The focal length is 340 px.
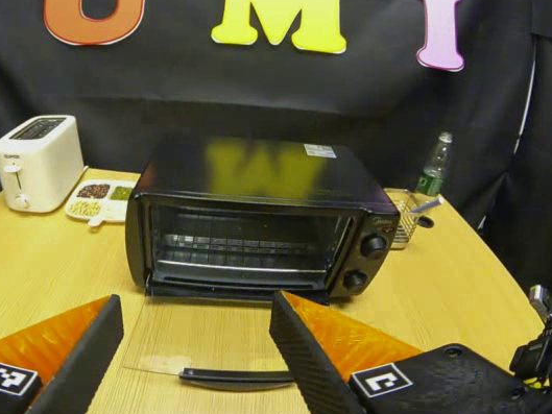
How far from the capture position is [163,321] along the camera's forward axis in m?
0.390

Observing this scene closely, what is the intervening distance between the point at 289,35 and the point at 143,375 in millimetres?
786

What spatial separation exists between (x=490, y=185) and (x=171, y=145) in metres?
1.027

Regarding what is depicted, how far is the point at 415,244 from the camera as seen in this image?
60.0 centimetres

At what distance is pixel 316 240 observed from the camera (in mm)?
491

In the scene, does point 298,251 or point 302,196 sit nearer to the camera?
point 302,196

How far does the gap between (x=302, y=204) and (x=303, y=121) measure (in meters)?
0.488

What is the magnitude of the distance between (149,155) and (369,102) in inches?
22.74

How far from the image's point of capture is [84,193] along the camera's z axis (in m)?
0.577

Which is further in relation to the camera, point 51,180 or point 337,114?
point 337,114

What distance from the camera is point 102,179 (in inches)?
25.28

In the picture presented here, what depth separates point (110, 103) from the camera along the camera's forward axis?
0.676m

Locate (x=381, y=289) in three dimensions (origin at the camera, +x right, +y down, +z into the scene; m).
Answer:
(0.168, 0.148, 0.493)

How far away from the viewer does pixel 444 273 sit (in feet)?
1.746

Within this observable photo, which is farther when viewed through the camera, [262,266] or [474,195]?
[474,195]

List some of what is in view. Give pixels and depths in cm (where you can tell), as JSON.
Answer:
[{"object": "black handle", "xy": [235, 376], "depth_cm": 32.2}, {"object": "wire holder", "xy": [406, 220]}, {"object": "black electric oven", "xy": [259, 220]}, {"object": "green bottle", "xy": [433, 167], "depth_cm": 67.6}, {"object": "white toaster", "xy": [37, 163], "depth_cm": 44.5}]

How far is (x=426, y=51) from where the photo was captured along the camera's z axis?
0.725 meters

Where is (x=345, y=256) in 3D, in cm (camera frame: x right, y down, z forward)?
(9.0, 7.1, 41.4)
